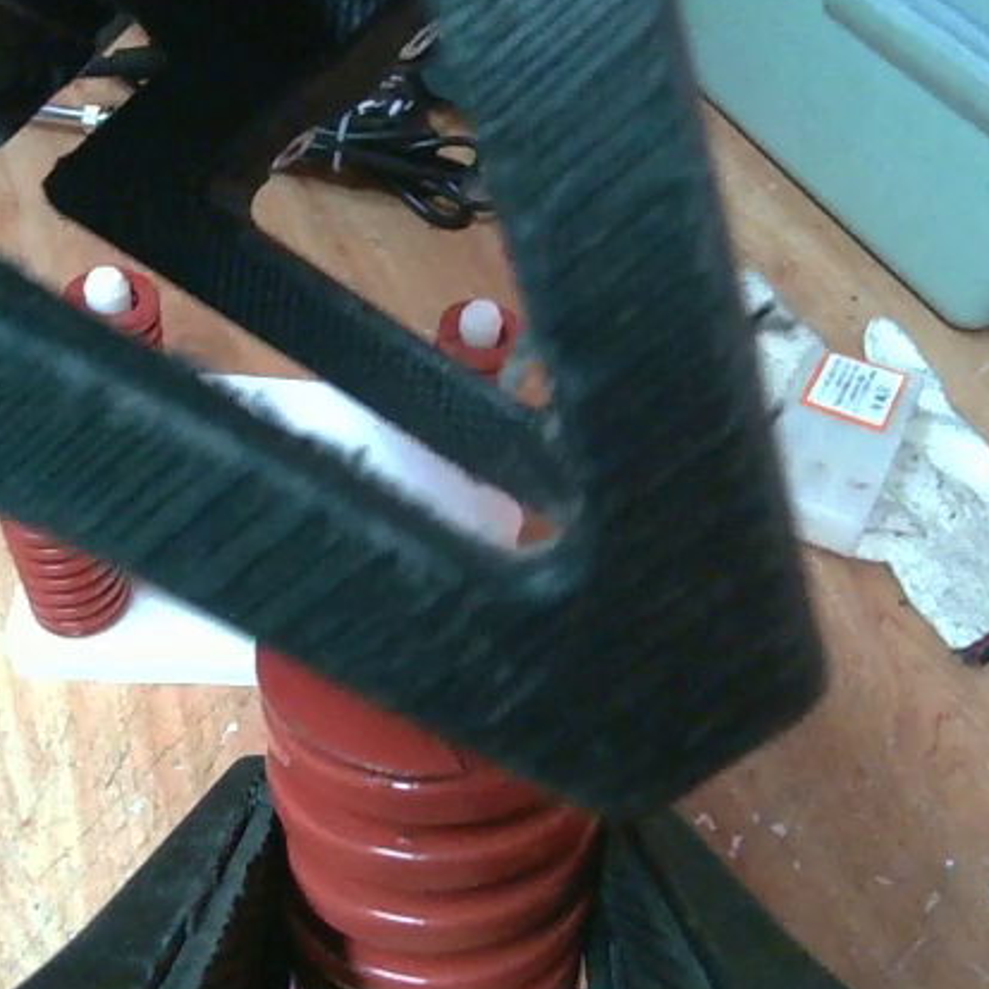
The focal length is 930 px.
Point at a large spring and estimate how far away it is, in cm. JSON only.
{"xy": [426, 865], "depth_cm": 6.7}
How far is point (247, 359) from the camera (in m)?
0.377
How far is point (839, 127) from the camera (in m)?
0.467
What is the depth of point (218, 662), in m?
0.287
